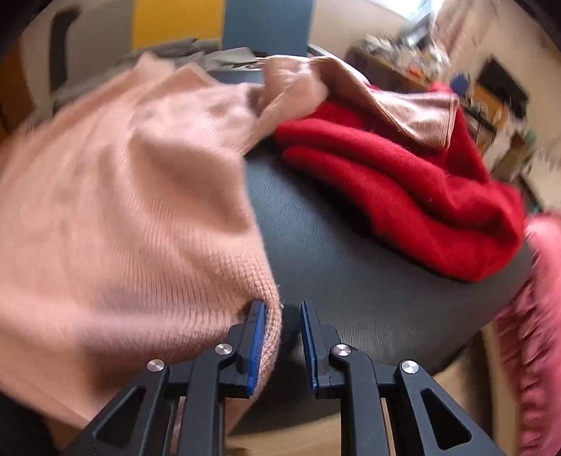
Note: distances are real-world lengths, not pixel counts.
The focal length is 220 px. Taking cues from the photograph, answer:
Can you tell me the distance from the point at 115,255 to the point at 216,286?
7.3 centimetres

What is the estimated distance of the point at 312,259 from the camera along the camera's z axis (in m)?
0.141

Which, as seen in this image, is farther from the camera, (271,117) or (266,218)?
(271,117)

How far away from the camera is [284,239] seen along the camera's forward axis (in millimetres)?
147

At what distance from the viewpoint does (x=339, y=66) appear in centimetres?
19.8

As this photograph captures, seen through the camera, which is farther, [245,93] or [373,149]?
[245,93]

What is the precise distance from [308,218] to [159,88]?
1.023 ft

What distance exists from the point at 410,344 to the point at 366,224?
0.094 meters

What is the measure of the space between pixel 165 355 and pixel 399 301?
14.5 centimetres

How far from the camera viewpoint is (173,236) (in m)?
0.121

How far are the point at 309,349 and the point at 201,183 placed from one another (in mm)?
123

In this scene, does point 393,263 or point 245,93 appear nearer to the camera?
point 393,263

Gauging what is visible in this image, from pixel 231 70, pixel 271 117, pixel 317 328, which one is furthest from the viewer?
pixel 231 70

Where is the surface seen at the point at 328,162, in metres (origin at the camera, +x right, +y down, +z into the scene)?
(0.038, -0.053, 0.172)

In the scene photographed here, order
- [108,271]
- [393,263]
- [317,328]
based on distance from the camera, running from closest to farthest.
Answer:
[317,328], [108,271], [393,263]

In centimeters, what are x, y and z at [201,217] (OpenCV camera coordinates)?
(-4.9, -0.7, 13.4)

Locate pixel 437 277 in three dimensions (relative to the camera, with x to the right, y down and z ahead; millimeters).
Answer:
(126, 37, 144)

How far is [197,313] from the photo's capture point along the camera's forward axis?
9.7 centimetres

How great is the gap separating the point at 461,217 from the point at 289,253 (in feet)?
0.517

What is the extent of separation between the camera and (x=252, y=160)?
7.41 inches

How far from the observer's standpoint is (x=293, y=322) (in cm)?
11.7

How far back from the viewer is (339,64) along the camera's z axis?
0.196 meters

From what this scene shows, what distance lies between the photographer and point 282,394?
0.308 feet
